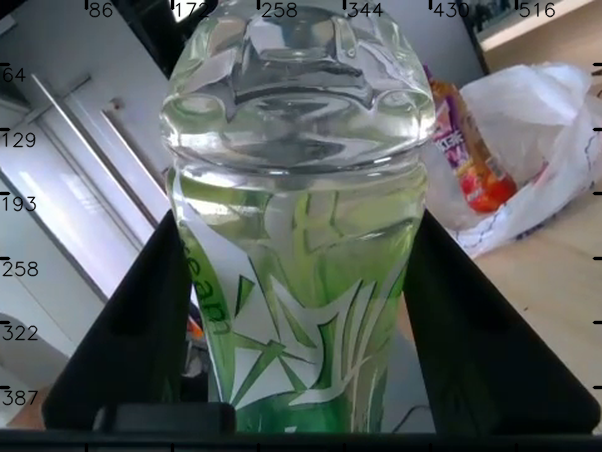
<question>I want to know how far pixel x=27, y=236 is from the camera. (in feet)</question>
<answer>6.7</answer>
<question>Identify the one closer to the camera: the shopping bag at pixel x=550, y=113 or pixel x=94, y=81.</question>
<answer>shopping bag at pixel x=550, y=113</answer>
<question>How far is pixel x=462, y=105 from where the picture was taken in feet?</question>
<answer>2.0</answer>
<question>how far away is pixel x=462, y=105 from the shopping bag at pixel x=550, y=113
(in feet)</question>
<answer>0.4</answer>
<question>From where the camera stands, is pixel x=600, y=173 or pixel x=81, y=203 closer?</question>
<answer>pixel x=600, y=173</answer>
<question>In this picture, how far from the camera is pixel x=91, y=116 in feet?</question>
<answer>8.8</answer>
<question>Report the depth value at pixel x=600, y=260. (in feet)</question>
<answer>1.3</answer>
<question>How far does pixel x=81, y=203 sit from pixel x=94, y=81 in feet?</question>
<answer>2.7</answer>
